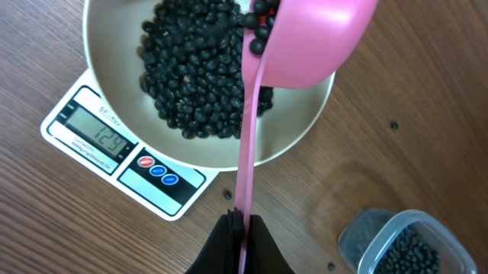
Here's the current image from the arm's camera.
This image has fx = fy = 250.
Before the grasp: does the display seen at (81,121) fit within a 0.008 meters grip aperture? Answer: No.
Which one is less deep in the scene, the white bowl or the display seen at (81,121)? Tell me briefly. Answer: Going with the white bowl.
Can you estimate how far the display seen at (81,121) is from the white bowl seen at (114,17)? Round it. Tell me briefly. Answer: About 0.10 meters, straight-line.
